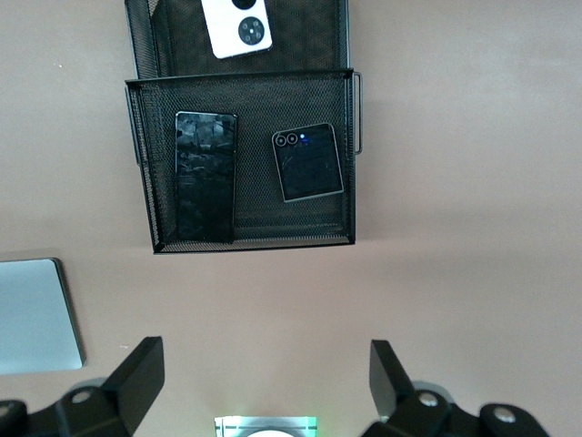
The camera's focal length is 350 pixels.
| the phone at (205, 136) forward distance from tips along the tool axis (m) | 0.26 |
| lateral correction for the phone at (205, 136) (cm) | left: 9 |
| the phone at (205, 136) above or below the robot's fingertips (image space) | above |
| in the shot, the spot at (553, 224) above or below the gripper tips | above |
